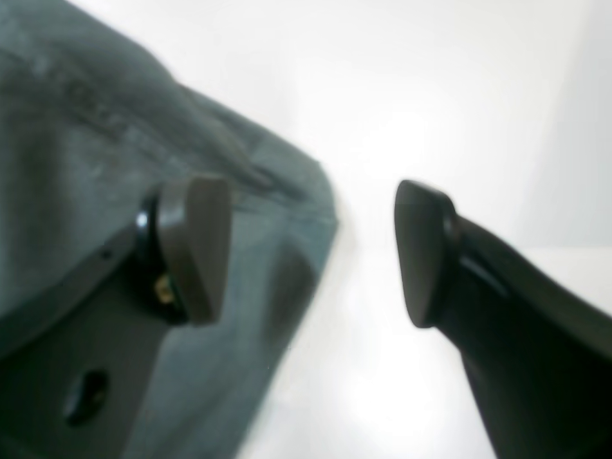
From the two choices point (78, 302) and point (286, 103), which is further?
point (286, 103)

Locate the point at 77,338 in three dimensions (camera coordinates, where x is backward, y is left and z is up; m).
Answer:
(-0.062, 0.040, -0.019)

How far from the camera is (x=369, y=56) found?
174 mm

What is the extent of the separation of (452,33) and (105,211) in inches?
7.26

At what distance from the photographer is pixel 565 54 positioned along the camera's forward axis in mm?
193

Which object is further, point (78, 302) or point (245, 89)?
point (245, 89)

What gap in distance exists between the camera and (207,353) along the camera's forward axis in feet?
0.46

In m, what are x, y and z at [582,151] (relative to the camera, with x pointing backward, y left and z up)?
(-0.197, -0.157, 0.044)

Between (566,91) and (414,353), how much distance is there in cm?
16.8

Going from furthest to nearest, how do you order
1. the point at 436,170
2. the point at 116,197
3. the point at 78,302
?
the point at 436,170
the point at 116,197
the point at 78,302

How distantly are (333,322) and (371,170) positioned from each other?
0.256 ft

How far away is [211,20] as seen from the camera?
161 mm

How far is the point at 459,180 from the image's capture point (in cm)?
18.4

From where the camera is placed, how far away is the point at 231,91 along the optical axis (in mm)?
163

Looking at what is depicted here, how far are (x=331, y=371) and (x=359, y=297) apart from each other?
40 millimetres

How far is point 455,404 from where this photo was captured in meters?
0.19

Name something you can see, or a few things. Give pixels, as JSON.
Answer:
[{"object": "t-shirt", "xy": [26, 159]}]

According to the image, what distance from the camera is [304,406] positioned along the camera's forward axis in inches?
6.87
